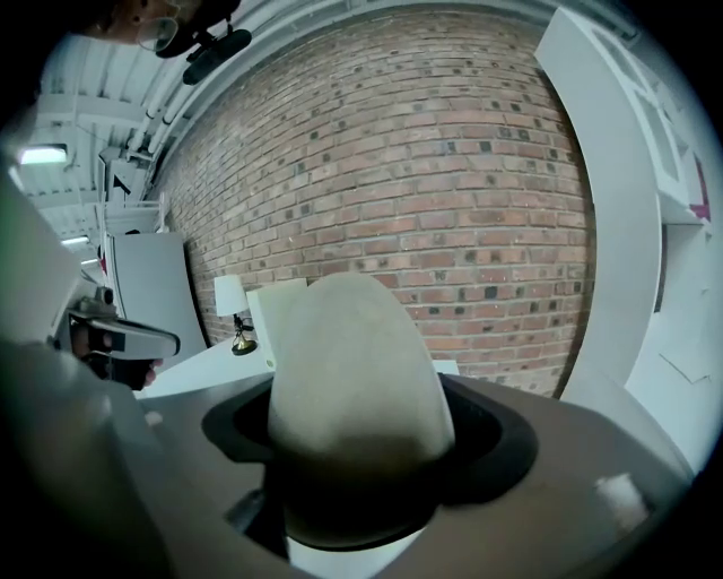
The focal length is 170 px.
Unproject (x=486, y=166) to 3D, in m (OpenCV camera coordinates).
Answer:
(0.389, -0.380, 0.394)

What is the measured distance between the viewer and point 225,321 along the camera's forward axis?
0.932 meters

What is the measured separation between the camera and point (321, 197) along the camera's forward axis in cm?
57.2

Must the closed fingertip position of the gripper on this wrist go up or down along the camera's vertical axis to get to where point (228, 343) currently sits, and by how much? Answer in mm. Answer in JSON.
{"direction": "down", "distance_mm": 264}

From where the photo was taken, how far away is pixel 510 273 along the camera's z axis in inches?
17.51

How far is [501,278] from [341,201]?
592 millimetres

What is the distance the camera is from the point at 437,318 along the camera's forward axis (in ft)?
1.795

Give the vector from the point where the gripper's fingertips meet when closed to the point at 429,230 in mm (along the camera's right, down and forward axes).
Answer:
(220, -236, 390)

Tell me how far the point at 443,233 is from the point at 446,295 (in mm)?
199

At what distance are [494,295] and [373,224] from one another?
1.524 feet

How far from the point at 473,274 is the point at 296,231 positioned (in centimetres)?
65.7

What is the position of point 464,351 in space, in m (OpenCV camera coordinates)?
(0.373, 0.226, 0.541)

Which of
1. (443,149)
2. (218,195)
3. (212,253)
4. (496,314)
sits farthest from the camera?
(212,253)

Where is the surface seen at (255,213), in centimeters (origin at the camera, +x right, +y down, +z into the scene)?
(-48.8, -34.8, 67.6)

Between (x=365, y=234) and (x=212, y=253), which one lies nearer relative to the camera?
(x=365, y=234)

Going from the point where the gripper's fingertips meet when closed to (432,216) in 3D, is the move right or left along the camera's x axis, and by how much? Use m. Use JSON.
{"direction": "right", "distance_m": 0.225}

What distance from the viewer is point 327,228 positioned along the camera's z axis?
0.593 m

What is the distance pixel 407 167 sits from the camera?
0.468 metres

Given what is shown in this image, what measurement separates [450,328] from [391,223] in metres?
0.406

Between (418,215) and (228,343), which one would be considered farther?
(228,343)

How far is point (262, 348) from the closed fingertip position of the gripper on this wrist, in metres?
0.502

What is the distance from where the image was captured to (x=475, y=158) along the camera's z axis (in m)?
0.398

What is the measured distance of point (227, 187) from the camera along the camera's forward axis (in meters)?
0.703

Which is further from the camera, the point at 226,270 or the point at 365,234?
the point at 226,270

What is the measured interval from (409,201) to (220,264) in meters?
1.043

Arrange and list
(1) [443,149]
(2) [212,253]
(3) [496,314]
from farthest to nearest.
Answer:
(2) [212,253] > (3) [496,314] > (1) [443,149]

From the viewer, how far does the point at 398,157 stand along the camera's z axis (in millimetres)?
467
